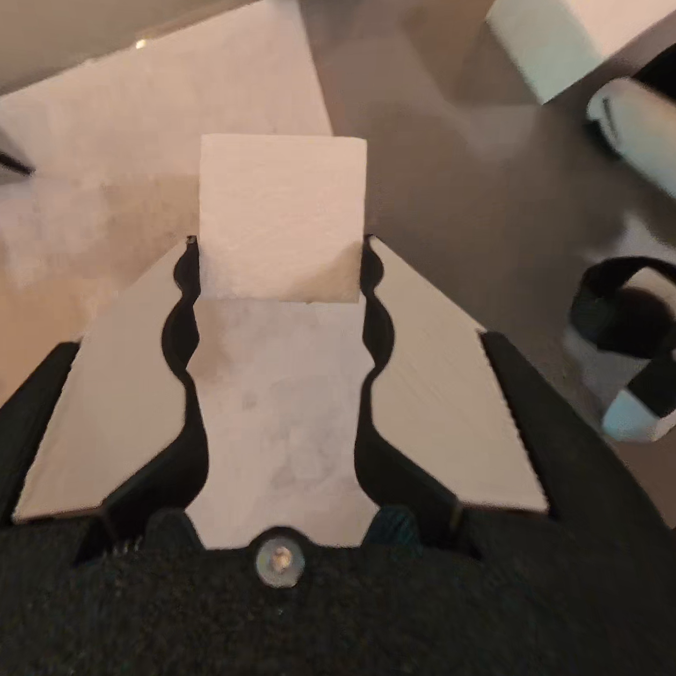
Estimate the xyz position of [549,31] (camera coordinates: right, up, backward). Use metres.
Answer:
(0.080, 0.120, -0.165)

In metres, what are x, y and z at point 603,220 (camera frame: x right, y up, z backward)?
(0.120, 0.057, -0.214)

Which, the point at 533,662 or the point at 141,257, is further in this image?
the point at 141,257

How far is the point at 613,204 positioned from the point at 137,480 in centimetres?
23.1

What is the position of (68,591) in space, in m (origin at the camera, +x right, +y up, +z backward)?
(-0.031, -0.028, -0.049)

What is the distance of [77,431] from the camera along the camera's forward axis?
69mm

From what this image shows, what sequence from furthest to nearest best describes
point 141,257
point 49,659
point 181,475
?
point 141,257, point 181,475, point 49,659

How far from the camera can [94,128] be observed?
0.648ft

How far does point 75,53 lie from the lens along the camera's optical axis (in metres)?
0.189

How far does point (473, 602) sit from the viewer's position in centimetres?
5.5

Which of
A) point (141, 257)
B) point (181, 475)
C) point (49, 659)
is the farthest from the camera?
point (141, 257)

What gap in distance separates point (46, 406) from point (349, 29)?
207mm

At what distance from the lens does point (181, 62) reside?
192mm

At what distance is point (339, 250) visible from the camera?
0.130 metres

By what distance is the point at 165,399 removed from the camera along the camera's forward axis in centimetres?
7.6

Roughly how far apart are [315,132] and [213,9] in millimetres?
79

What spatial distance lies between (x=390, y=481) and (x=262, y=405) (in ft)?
0.535

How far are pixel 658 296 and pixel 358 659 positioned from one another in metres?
0.181

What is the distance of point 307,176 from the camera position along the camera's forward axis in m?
0.124

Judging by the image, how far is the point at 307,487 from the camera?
0.241 meters

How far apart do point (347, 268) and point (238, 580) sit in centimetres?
9.4
